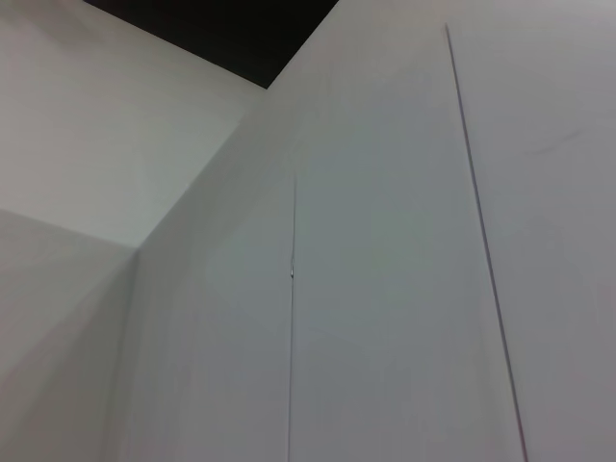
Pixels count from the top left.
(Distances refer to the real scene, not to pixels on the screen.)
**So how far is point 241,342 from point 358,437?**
Around 40.5 centimetres.

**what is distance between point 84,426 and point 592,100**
Close to 155.5 centimetres.

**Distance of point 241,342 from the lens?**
The depth is 102.0 centimetres.

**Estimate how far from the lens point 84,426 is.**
The depth is 162.2 centimetres.

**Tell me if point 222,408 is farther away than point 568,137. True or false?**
True

